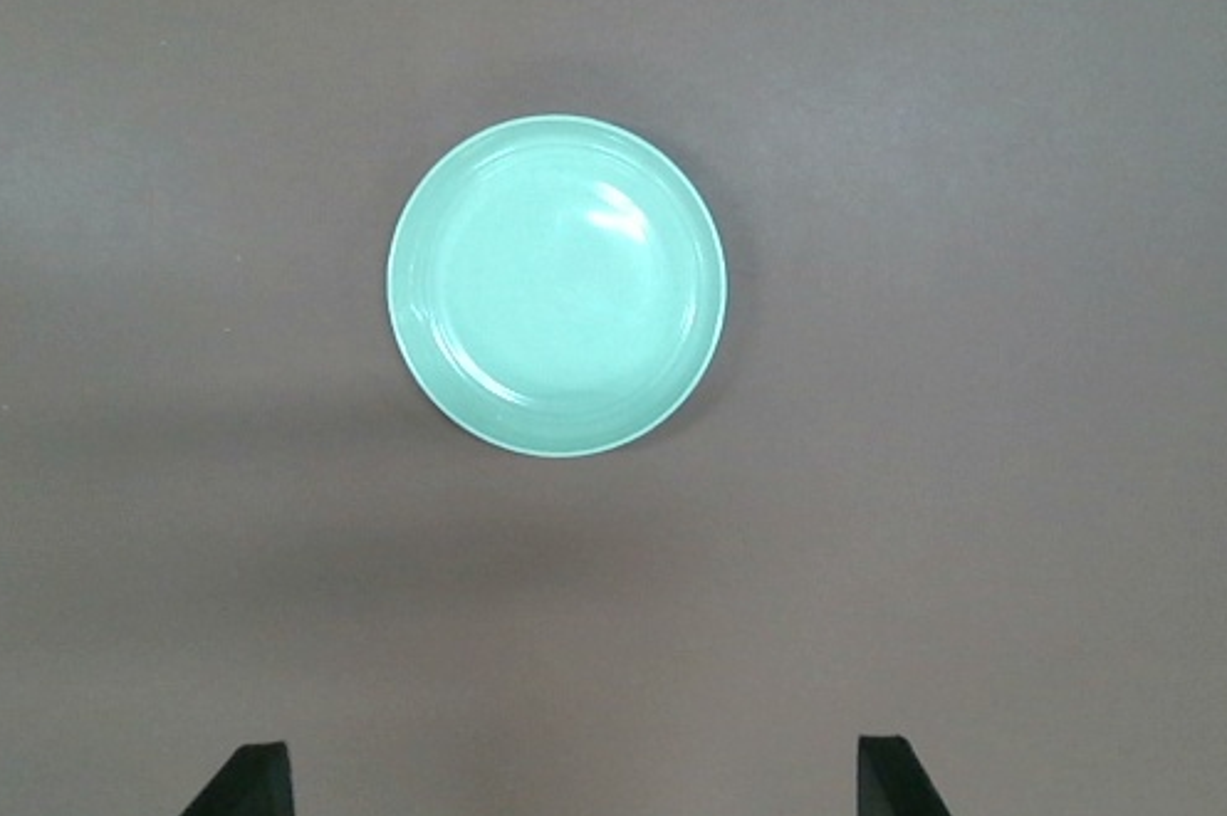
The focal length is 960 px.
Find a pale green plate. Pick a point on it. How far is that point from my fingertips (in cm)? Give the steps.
Where the fingertips would meet: pixel (576, 755), depth ≈ 16.4 cm
Pale green plate: pixel (552, 268), depth ≈ 57.6 cm
Ahead = object depth - fingertip depth = 57.6 - 16.4 = 41.2 cm
Right of the fingertips ≈ -4.1 cm
Down from the fingertips ≈ -14.3 cm
Distance = √(ahead² + right² + down²) = √(41.2² + (-4.1)² + (-14.3)²) = 43.8 cm
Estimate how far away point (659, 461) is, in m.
0.59
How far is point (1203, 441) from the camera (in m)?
0.58
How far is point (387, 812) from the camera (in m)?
0.64
